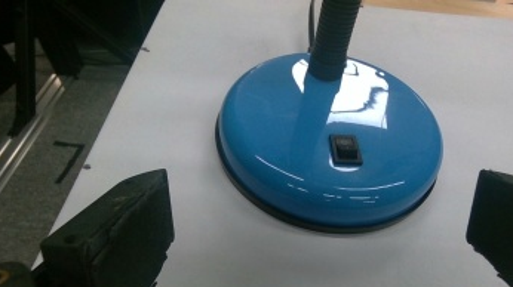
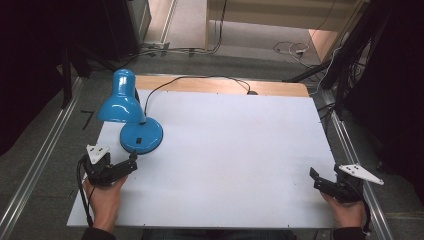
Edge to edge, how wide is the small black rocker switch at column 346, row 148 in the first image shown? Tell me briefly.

Around 1.5 centimeters, I'd say.

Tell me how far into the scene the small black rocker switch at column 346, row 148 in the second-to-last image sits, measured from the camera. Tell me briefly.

17.3 centimeters or so.

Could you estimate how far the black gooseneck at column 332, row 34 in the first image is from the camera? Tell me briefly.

Somewhere near 19.3 centimeters.

